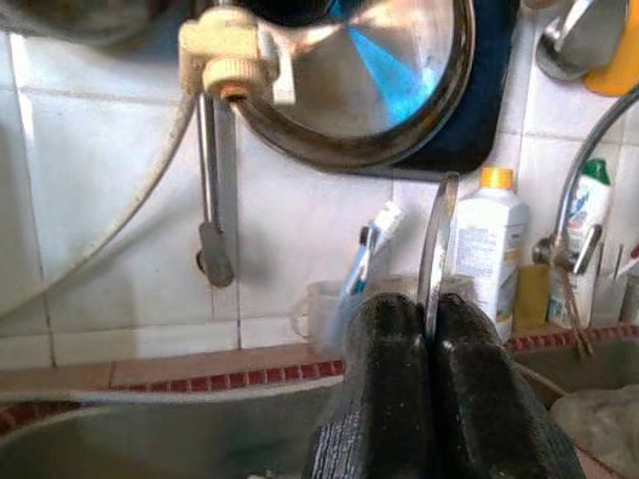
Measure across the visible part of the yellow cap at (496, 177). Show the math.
Real size ≈ 3.7 cm
Opposite edges: (480, 176), (512, 179)
Size in the image = √((512 - 480)² + (179 - 176)²) = 32 px
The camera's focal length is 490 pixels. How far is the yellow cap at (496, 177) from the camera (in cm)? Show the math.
Distance from the camera = focal length · real size / size in the image = 490 · 3.7 / 32 = 56.7 cm
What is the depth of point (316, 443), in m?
0.068
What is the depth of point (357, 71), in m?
0.482
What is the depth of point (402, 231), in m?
0.632
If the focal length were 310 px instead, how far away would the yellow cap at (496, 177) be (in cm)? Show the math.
Distance from the camera = focal length · real size / size in the image = 310 · 3.7 / 32 = 35.8 cm
